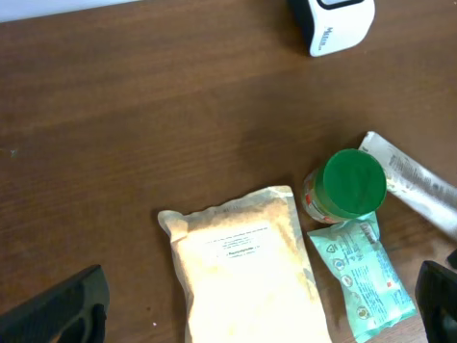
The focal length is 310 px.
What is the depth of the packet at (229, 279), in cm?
32.5
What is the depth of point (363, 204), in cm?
29.6
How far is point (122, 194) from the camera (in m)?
0.345
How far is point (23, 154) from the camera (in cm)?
34.0
